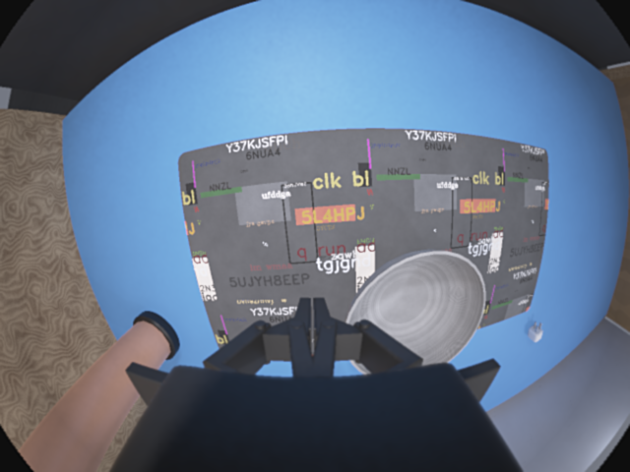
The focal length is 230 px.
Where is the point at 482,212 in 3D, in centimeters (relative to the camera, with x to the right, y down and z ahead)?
(22.4, -3.1, 24.7)

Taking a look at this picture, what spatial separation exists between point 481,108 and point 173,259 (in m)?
0.462

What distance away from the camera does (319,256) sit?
26.1 centimetres

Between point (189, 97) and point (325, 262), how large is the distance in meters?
0.266

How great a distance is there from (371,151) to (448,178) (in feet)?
0.335

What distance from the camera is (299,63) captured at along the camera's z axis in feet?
0.688

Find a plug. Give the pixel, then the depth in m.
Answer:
[535,332], 0.277 m

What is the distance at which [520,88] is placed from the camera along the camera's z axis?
0.200 m

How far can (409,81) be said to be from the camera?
0.696 ft

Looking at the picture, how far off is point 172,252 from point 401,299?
0.999ft

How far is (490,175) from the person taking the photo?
0.235 m

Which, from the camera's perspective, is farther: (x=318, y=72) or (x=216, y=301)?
(x=216, y=301)

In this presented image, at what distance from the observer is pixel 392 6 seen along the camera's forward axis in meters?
0.183

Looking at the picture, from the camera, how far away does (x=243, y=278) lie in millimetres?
268

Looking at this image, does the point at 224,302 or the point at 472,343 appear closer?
the point at 224,302

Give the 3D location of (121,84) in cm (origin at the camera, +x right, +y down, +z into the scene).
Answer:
(-29.7, -23.4, 20.3)

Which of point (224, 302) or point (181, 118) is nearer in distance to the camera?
point (181, 118)

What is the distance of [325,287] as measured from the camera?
27.0cm

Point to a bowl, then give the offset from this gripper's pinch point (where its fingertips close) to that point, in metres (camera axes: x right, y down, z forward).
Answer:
(423, 303), offset (0.146, 0.050, 0.153)
